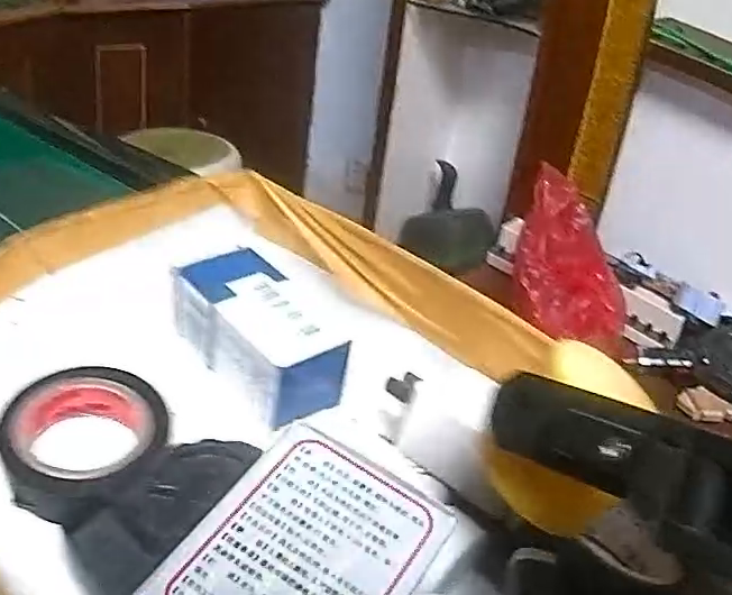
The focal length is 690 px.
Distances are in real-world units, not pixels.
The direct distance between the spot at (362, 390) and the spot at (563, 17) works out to 40.9 in.
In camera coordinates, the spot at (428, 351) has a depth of 10.8 in.
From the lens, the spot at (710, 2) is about 39.6 in away.
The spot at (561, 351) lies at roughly 6.5 in from the camera.
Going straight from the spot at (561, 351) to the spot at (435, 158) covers 52.2 in.
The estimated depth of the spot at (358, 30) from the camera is 61.1 in.
